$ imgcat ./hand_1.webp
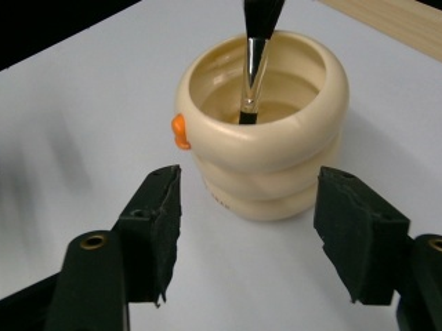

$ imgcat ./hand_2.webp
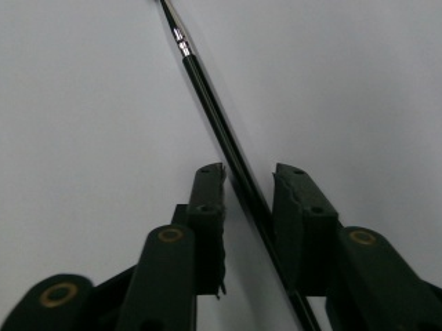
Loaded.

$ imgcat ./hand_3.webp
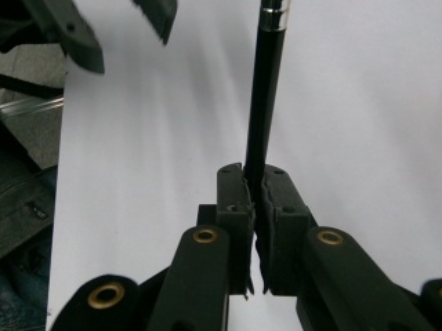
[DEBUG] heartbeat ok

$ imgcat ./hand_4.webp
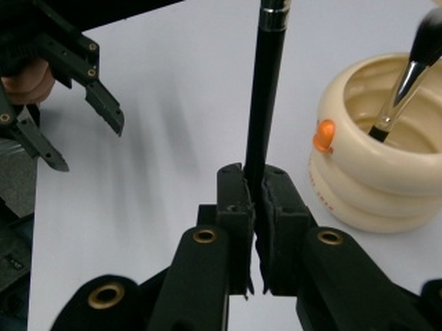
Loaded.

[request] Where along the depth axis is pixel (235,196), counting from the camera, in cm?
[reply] The depth of pixel (235,196) is 8.5 cm.
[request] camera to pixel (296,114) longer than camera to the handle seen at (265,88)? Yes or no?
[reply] Yes
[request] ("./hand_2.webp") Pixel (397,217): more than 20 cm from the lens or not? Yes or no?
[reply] No
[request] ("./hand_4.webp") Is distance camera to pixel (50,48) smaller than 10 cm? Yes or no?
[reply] No
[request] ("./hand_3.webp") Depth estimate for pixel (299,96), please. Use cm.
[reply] Relative to the camera, pixel (299,96) sits at a depth of 21.6 cm.
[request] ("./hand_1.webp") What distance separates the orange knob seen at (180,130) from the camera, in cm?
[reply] The camera is separated from the orange knob seen at (180,130) by 16.9 cm.
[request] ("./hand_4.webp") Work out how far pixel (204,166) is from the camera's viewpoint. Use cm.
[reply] From where the picture was taken, pixel (204,166) is about 29.3 cm away.
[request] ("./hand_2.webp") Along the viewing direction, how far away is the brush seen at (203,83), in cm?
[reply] The brush seen at (203,83) is at a depth of 11.7 cm.
